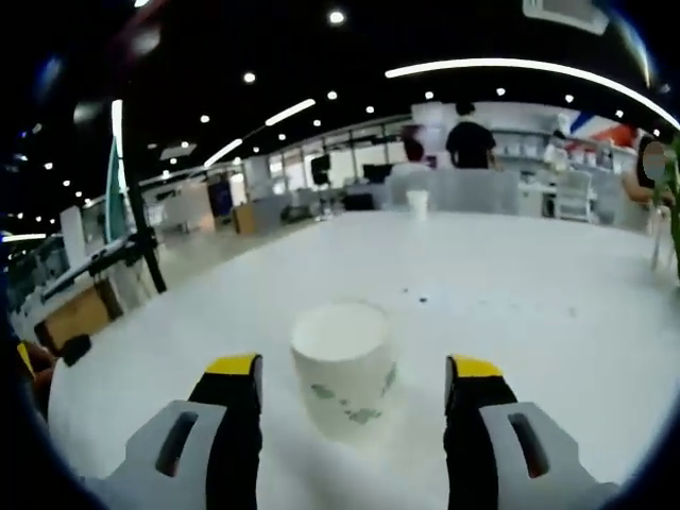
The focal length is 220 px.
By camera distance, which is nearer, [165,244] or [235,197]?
[165,244]

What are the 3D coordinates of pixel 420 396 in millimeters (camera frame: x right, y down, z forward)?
(52, 106, 144)

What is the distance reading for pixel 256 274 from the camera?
43.8 cm

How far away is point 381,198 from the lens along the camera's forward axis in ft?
12.934

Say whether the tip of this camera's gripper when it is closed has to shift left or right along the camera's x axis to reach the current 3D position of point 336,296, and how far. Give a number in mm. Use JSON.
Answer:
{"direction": "left", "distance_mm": 33}

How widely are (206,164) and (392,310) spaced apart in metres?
6.243

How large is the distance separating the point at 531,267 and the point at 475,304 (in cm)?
17.3

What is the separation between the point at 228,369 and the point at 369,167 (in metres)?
4.933

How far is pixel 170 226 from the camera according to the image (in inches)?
162.51

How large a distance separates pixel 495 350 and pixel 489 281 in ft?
0.484

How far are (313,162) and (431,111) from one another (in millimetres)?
2752

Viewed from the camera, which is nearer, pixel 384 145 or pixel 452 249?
pixel 452 249

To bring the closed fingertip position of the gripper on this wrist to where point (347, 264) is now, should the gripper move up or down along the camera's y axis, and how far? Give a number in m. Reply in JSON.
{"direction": "up", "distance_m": 0.045}

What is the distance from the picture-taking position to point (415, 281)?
327mm

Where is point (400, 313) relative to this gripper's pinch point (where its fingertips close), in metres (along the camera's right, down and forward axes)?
(0.045, 0.009, 0.127)

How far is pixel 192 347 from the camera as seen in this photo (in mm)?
219

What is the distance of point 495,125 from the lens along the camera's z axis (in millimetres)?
3150

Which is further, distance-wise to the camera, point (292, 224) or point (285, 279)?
point (292, 224)

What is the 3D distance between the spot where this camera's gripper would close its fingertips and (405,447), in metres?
0.075

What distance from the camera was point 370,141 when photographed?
16.603ft

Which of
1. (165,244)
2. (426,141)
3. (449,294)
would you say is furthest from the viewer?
(165,244)

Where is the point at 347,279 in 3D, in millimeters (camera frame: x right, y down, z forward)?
(-6, 34, 360)

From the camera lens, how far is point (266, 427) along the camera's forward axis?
127 mm

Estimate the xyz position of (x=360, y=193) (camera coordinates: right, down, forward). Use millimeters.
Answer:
(175, -1262, 4272)

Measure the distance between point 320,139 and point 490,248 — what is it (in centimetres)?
578.2

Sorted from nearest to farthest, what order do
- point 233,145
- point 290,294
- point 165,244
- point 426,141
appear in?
point 290,294 → point 426,141 → point 165,244 → point 233,145

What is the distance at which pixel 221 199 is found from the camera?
4843mm
